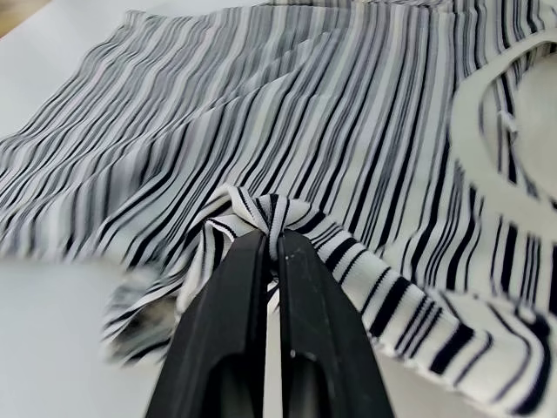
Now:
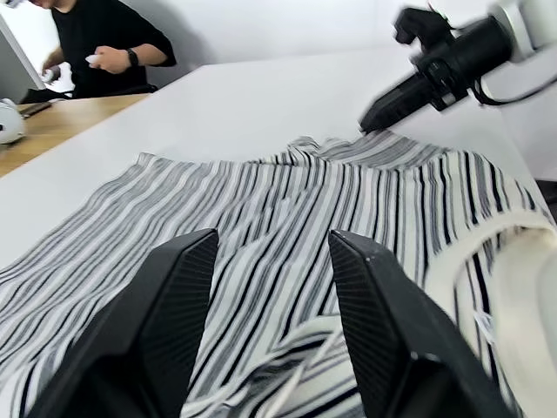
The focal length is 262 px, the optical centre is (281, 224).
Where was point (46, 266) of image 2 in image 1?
[60, 126]
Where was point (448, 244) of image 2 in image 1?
[478, 67]
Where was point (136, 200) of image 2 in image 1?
[135, 60]
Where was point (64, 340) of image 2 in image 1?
[104, 176]
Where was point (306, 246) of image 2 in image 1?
[332, 82]
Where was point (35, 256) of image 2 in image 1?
[43, 120]
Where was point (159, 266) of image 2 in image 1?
on the gripper
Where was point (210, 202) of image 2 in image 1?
[218, 54]
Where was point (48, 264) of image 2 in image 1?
[61, 124]
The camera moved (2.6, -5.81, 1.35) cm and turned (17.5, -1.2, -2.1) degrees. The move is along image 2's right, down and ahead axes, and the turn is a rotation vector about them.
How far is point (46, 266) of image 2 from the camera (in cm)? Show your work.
In image 1: (60, 126)
Lens distortion: small
With the camera's turn undone = (60, 126) rotated by (-17.5, 1.2, 2.1) degrees = (85, 204)
Shift in y = 204 - 266 = -62 px
Pixels from centre = 204 - 224 = -20 px
Depth = (focal length * move down - pixels from centre * move ahead) / shift = (262 * (-5.81) - (-20) * 1.35) / (-62) = (-1522.22 - (-27)) / (-62) = -1495.22 / (-62) = 24.1 cm
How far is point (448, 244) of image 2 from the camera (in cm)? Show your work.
In image 1: (478, 67)
Lens distortion: small
With the camera's turn undone = (478, 67) rotated by (-17.5, 1.2, 2.1) degrees = (467, 166)
Shift in y = 166 - 244 = -78 px
Pixels from centre = 166 - 224 = -58 px
Depth = (focal length * move down - pixels from centre * move ahead) / shift = (262 * (-5.81) - (-58) * 1.35) / (-78) = (-1522.22 - (-78.3)) / (-78) = -1443.92 / (-78) = 18.5 cm
